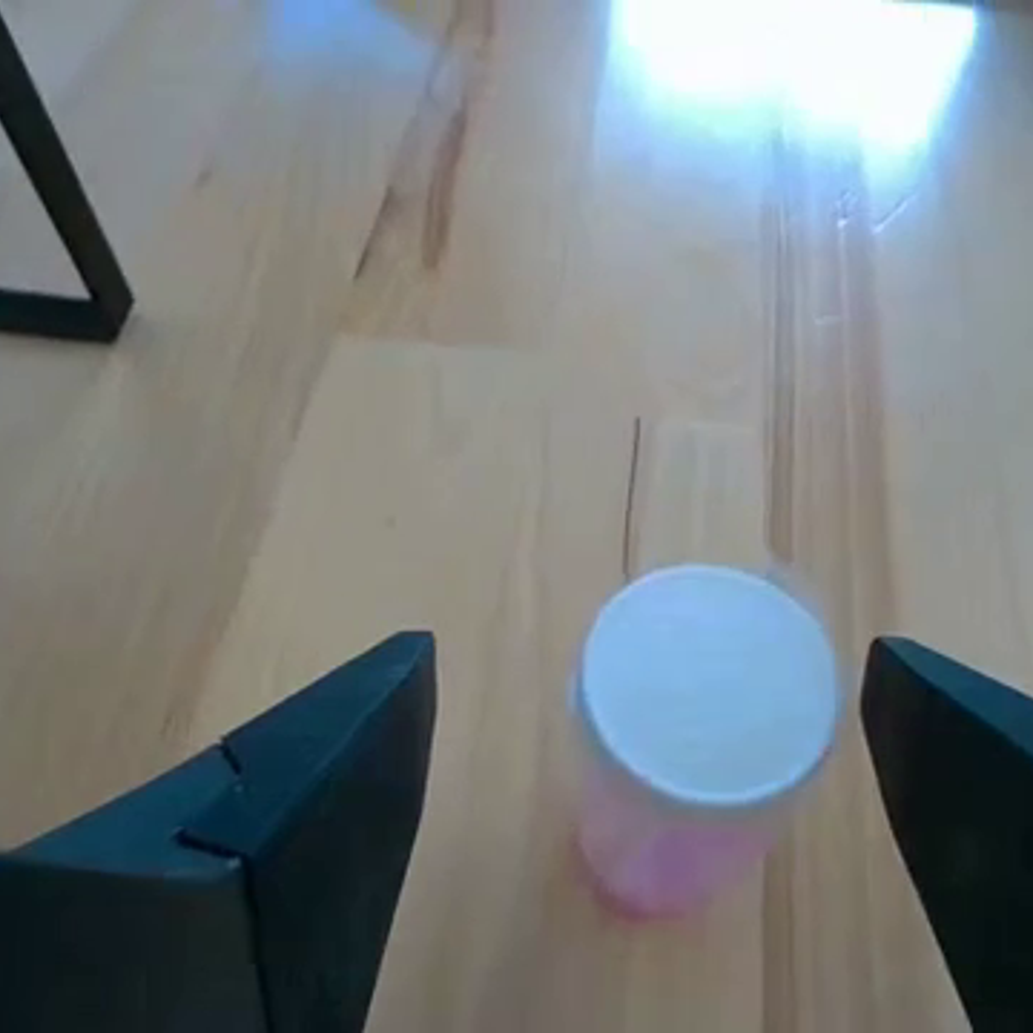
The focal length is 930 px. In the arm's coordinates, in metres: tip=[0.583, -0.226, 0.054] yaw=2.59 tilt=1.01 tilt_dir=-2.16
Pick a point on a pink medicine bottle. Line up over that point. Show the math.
Pink medicine bottle: pixel (704, 704)
Where the gripper would land: (654, 687)
Gap right in the image ≈ 0.003 m
Gap up in the image ≈ -0.009 m
Image right, in the arm's axes = (cos(yaw), sin(yaw)) = (cos(2.59), sin(2.59)) = (-0.852, 0.524)
Image up, in the arm's axes = (-sin(yaw), cos(yaw)) = (-0.524, -0.852)
Move = gap right · image right + gap up · image up = 0.003 · (-0.852, 0.524) + (-0.009) · (-0.524, -0.852) = (0.002, 0.009) m
New position = tip + move = (0.583, -0.226) + (0.002, 0.009) = (0.585, -0.217) m
Length of the move = √(0.002² + 0.009²) = 0.009 m
Already lined up (within 0.02 m)? 0.009 < 0.02, so yes
